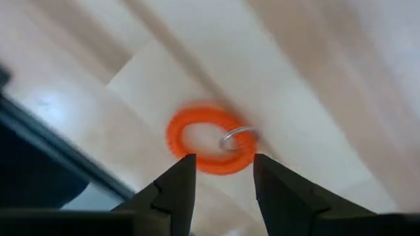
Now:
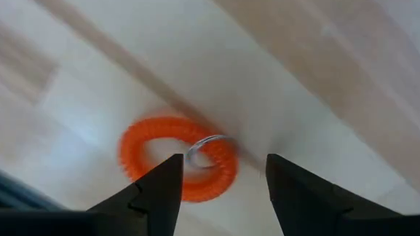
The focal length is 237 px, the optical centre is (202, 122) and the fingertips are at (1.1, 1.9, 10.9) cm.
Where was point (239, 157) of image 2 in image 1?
[256, 142]
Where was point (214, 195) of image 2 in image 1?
[235, 171]
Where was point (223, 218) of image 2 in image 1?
[237, 190]
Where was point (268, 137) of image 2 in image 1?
[281, 129]
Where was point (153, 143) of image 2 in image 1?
[193, 127]
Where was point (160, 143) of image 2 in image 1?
[199, 127]
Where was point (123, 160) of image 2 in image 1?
[169, 141]
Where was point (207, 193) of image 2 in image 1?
[230, 169]
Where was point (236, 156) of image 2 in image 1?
[255, 141]
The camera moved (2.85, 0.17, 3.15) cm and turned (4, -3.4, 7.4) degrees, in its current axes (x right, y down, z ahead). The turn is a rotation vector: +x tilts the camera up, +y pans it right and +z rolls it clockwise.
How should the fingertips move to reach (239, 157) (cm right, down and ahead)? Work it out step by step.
Match in image 1: (256, 142)
Lens distortion: small
Without the rotation = (256, 142) rotated by (-4, 3.4, -7.4) degrees = (275, 151)
Parallax in x = 275 - 239 = 36 px
Pixels from centre = 275 - 202 = 73 px
Depth = (focal length · move right - pixels from centre · move ahead) / parallax = (237 · 2.85 - 73 · 3.15) / 36 = (675.45 - 229.95) / 36 = 445.5 / 36 = 12.4 cm
Right of the camera = (x - centre x) · depth / focal length = (239 - 202) · 12.4 / 237 = 1.9 cm
Down from the camera = (y - centre y) · depth / focal length = (157 - 122) · 12.4 / 237 = 1.8 cm
Offset = (right, down, depth) - fingertips = (1.9, 1.8, 12.4) - (1.1, 1.9, 10.9) = (0.8, -0.1, 1.5) cm
If I closed now, would that point be between the fingertips? maybe
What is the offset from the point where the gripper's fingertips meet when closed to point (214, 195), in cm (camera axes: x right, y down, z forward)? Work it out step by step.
Match in image 1: (235, 171)
Lens distortion: small
Without the rotation = (235, 171) rotated by (-4, 3.4, -7.4) degrees = (257, 183)
Parallax in x = 257 - 214 = 43 px
Pixels from centre = 257 - 202 = 55 px
Depth = (focal length · move right - pixels from centre · move ahead) / parallax = (237 · 2.85 - 55 · 3.15) / 43 = (675.45 - 173.25) / 43 = 502.2 / 43 = 11.7 cm
Right of the camera = (x - centre x) · depth / focal length = (214 - 202) · 11.7 / 237 = 0.6 cm
Down from the camera = (y - centre y) · depth / focal length = (195 - 122) · 11.7 / 237 = 3.6 cm
Offset = (right, down, depth) - fingertips = (0.6, 3.6, 11.7) - (1.1, 1.9, 10.9) = (-0.5, 1.7, 0.8) cm
If I closed now, would that point be between the fingertips? no
